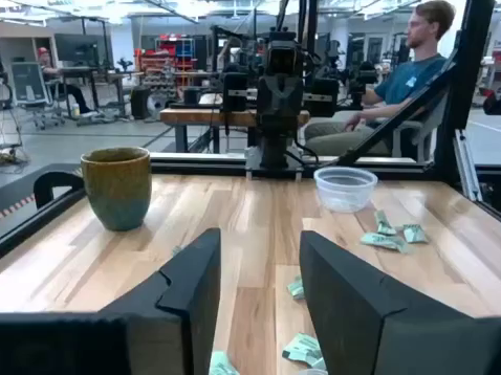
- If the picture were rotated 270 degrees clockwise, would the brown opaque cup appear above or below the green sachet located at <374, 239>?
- Below.
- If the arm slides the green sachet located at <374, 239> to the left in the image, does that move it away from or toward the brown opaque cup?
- Toward.
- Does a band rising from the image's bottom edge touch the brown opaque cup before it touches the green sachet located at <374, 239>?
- No.
